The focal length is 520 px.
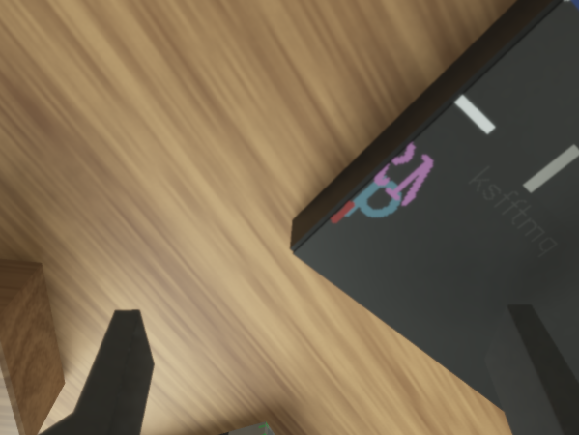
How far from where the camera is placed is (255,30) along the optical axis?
11.1 centimetres

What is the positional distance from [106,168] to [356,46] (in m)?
0.067

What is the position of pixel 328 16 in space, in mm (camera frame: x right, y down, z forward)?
(8, -42, 109)

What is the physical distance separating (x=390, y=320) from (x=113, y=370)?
2.62 inches

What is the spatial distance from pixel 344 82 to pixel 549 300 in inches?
2.78

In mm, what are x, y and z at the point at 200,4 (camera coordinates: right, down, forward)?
(-19, -44, 109)

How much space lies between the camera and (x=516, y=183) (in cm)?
11.0

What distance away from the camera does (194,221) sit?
0.445ft

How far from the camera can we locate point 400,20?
0.109 metres

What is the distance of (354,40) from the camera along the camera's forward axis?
11.1 cm

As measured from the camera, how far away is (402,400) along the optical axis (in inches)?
6.49

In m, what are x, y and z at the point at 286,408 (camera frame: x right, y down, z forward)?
(-0.001, 0.062, 0.169)

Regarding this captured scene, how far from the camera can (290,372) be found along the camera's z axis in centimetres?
16.1

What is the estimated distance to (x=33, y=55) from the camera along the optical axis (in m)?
0.116

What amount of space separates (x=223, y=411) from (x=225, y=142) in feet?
0.311

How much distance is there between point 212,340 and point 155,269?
0.029 meters

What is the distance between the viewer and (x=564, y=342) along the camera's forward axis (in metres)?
0.131

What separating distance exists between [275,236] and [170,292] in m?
0.036
